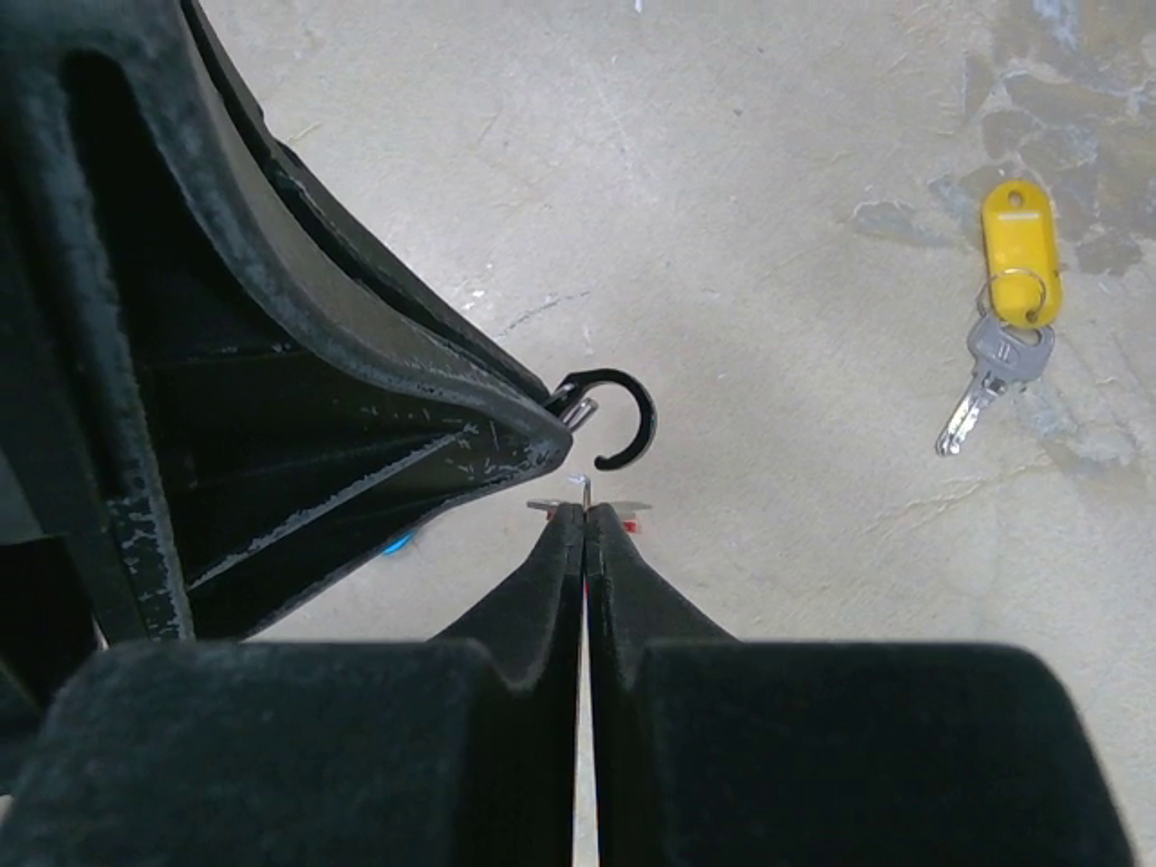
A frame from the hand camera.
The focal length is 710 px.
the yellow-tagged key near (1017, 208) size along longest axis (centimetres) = 4.9
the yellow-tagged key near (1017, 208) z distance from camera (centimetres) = 22.9
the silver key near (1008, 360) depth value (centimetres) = 23.0
